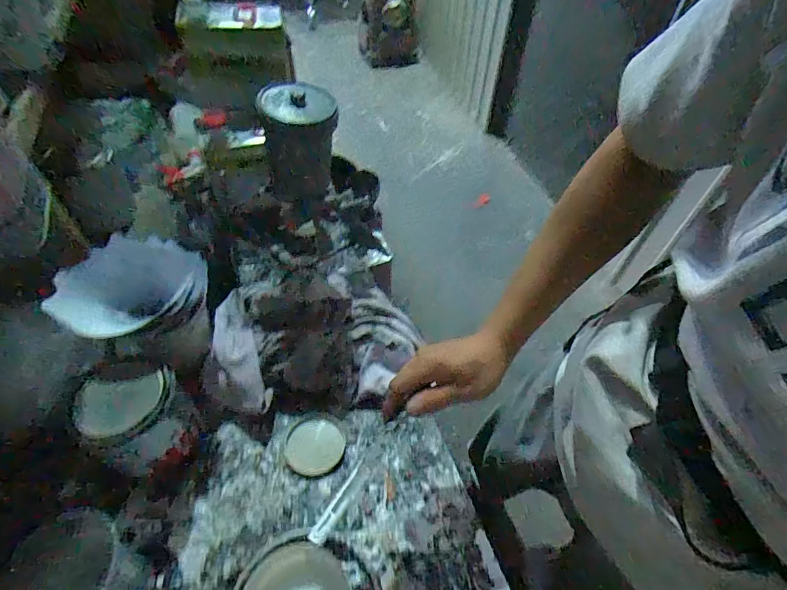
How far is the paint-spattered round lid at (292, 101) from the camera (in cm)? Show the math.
Edge pixels: (256, 104), (337, 105)
True size ≈ 10.2 cm
Apparent size = √((337 - 256)² + (105 - 104)²) = 81 px
Focal length ≈ 420 px
Depth = focal length · true size / apparent size = 420 · 10.2 / 81 = 52.9 cm
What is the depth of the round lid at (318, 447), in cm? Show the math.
Edge pixels: (283, 446), (346, 446)
True size ≈ 8.6 cm
Apparent size = 346 - 283 = 63 px
Depth = focal length · true size / apparent size = 420 · 8.6 / 63 = 57.3 cm
